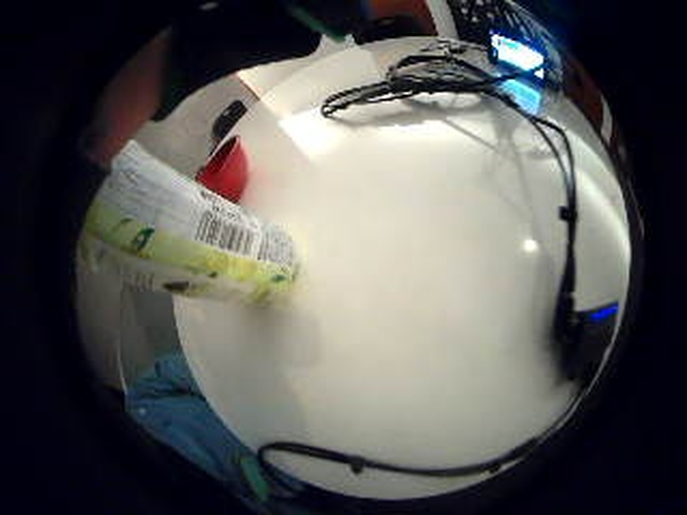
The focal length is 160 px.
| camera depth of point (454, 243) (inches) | 3.2 |
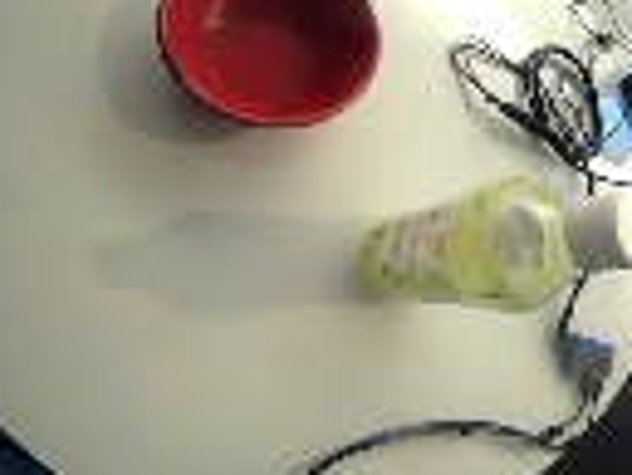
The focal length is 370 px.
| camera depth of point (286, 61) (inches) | 11.2 |
